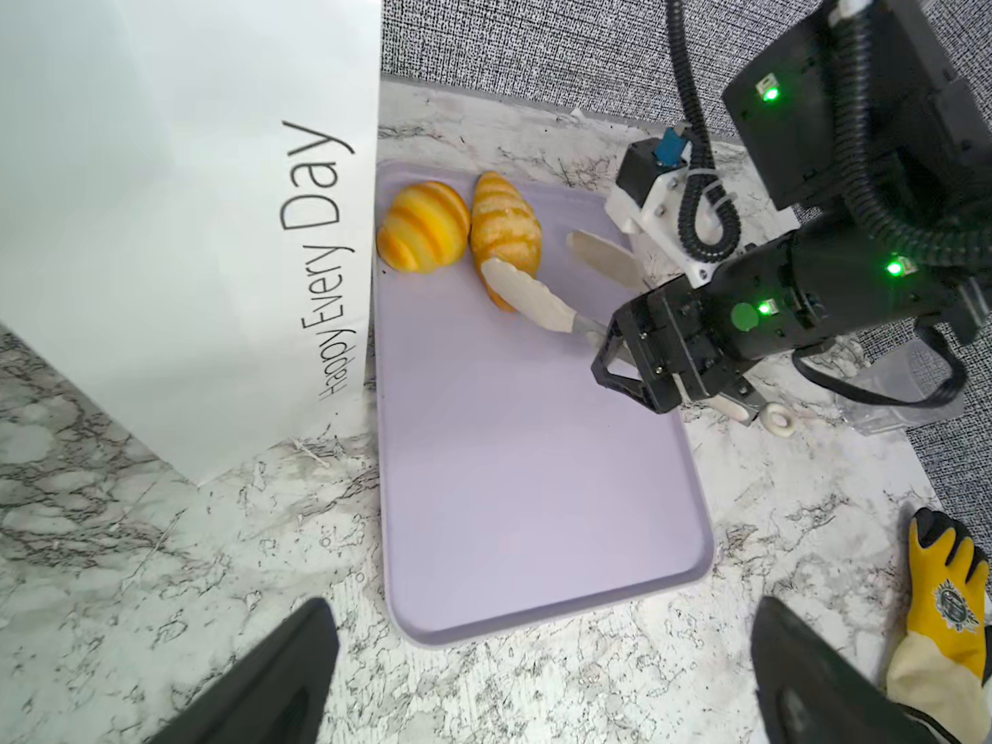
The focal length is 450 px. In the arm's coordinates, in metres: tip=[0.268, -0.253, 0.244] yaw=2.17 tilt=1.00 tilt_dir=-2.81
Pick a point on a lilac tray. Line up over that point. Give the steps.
Lilac tray: pixel (544, 515)
Where the gripper would land: (395, 621)
Offset right in the image ≈ 0.103 m
Offset up in the image ≈ 0.066 m
Image right, in the arm's axes = (cos(yaw), sin(yaw)) = (cos(2.17), sin(2.17)) = (-0.564, 0.826)
Image up, in the arm's axes = (-sin(yaw), cos(yaw)) = (-0.826, -0.564)
Move = offset right · image right + offset up · image up = 0.103 · (-0.564, 0.826) + 0.066 · (-0.826, -0.564) = (-0.113, 0.048) m
Target = tip + move = (0.268, -0.253) + (-0.113, 0.048) = (0.155, -0.205) m
Length of the move = √((-0.113)² + 0.048²) = 0.123 m
Lined up to begin with (within 0.02 m)? 0.123 ≥ 0.02, so no
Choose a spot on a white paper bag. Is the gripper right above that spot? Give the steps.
White paper bag: pixel (126, 105)
Where the gripper would land: (395, 621)
Offset right in the image ≈ -0.103 m
Offset up in the image ≈ 0.101 m
Image right, in the arm's axes = (cos(yaw), sin(yaw)) = (cos(2.17), sin(2.17)) = (-0.564, 0.826)
Image up, in the arm's axes = (-sin(yaw), cos(yaw)) = (-0.826, -0.564)
Move = offset right · image right + offset up · image up = -0.103 · (-0.564, 0.826) + 0.101 · (-0.826, -0.564) = (-0.025, -0.142) m
Target = tip + move = (0.268, -0.253) + (-0.025, -0.142) = (0.243, -0.395) m
Length of the move = √((-0.025)² + (-0.142)²) = 0.144 m
Lined up (within 0.02 m)? 0.144 ≥ 0.02, so no
